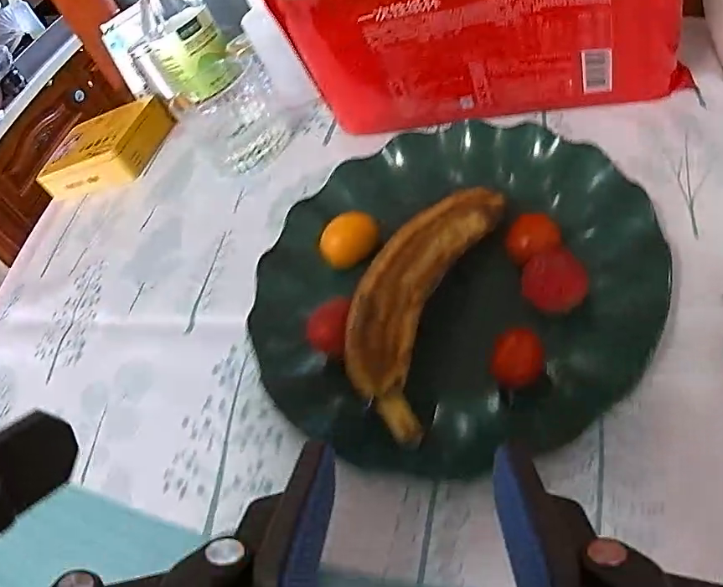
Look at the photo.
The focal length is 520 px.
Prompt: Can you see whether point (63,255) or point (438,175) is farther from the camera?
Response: point (63,255)

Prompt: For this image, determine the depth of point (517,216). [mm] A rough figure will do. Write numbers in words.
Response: two hundred ninety-nine millimetres

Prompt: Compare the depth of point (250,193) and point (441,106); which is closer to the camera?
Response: point (441,106)

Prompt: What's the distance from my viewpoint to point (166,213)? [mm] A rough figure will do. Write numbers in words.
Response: four hundred sixty millimetres

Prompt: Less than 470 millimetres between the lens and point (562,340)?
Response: yes

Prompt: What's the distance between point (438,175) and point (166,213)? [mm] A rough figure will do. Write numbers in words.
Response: two hundred sixty-seven millimetres

